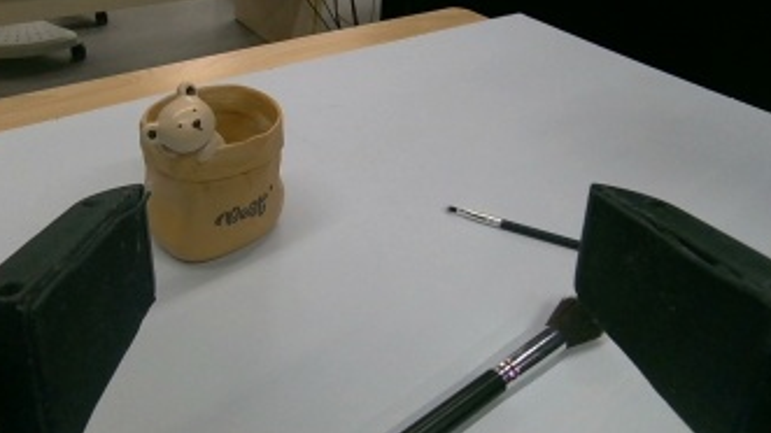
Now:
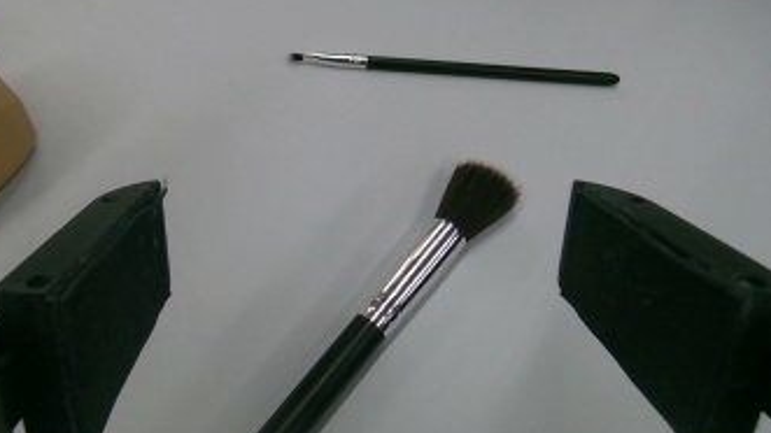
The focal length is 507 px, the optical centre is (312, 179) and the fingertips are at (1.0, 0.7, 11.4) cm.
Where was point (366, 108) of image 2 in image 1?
[498, 251]
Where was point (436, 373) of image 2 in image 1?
[540, 425]
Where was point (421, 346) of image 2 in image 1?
[529, 407]
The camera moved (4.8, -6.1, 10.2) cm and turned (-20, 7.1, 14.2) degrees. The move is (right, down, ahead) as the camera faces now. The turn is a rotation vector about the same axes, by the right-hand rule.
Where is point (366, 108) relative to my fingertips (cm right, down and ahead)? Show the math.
Match in image 1: (498, 251)
Lens distortion: small
With the camera's turn undone = (498, 251) rotated by (20, -7.1, -14.2) degrees = (423, 34)
Disparity in y = 34 − 108 = -74 px
Pixels from centre = 34 − 179 = -145 px
Depth = (focal length × move down − pixels from centre × move ahead) / disparity = (507 × (-6.1) − (-145) × 10.2) / (-74) = (-3092.7 − (-1479)) / (-74) = -1613.7 / (-74) = 21.8 cm
Right of the camera = (x − centre x) × depth / focal length = (366 − 312) × 21.8 / 507 = 2.3 cm
Down from the camera = (y − centre y) × depth / focal length = (108 − 179) × 21.8 / 507 = -3.1 cm
From the fingertips = (right, down, depth) − fingertips = (2.3, -3.1, 21.8) − (1.0, 0.7, 11.4) = (1.3, -3.8, 10.4) cm
Is that point where the fingertips would close? no
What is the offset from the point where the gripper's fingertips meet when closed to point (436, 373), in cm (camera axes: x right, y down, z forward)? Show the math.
Match in image 1: (540, 425)
Lens distortion: small
With the camera's turn undone = (540, 425) rotated by (20, -7.1, -14.2) degrees = (480, 180)
Disparity in y = 180 − 373 = -193 px
Pixels from centre = 180 − 179 = 1 px
Depth = (focal length × move down − pixels from centre × move ahead) / disparity = (507 × (-6.1) − 1 × 10.2) / (-193) = (-3092.7 − 10.2) / (-193) = -3102.9 / (-193) = 16.1 cm
Right of the camera = (x − centre x) × depth / focal length = (436 − 312) × 16.1 / 507 = 3.9 cm
Down from the camera = (y − centre y) × depth / focal length = (373 − 179) × 16.1 / 507 = 6.2 cm
From the fingertips = (right, down, depth) − fingertips = (3.9, 6.2, 16.1) − (1.0, 0.7, 11.4) = (2.9, 5.5, 4.7) cm
Is that point where the fingertips would close? no
